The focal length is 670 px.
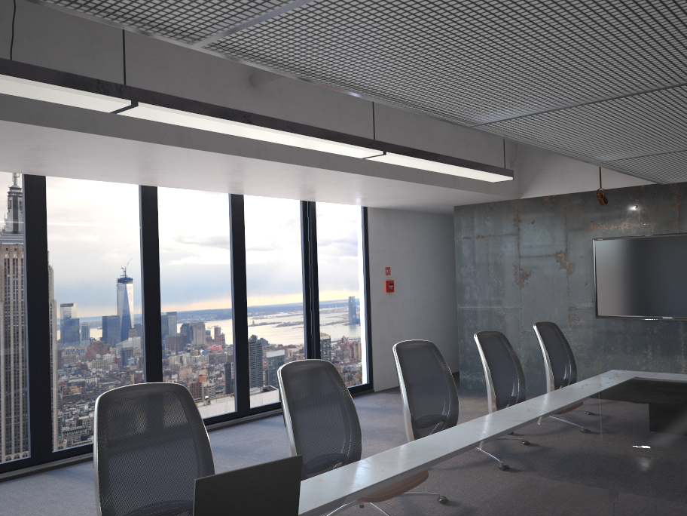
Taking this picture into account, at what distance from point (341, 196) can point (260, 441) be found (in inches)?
116

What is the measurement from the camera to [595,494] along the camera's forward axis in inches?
97.1

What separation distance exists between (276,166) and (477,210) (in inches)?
167

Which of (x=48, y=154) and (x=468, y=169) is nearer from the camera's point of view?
(x=48, y=154)

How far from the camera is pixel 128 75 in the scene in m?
4.44

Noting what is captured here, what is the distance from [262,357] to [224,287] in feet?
3.22

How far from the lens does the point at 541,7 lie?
187 centimetres

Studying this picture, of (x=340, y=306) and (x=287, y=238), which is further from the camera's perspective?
(x=340, y=306)

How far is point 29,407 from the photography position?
18.9ft

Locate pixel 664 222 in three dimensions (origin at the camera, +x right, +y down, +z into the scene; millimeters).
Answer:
(3630, -396, 7571)

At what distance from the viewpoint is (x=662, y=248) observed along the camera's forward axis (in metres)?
7.46

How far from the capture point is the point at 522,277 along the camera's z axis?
28.5 feet

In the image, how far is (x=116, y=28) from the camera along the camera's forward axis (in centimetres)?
439

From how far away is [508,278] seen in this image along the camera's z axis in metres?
8.82

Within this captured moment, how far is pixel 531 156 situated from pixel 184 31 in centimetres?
728

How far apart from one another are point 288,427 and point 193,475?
542mm

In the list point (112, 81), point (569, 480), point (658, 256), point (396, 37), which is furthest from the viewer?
point (658, 256)

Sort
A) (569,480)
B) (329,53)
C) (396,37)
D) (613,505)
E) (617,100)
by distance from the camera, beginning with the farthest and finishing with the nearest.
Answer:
(617,100), (569,480), (613,505), (329,53), (396,37)

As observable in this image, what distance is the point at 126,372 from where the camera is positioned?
648 cm

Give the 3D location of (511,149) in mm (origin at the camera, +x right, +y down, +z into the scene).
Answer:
(2165, -1390, 8608)

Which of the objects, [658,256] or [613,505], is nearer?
[613,505]

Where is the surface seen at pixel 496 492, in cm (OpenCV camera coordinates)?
(58, 89, 253)

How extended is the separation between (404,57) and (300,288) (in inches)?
245
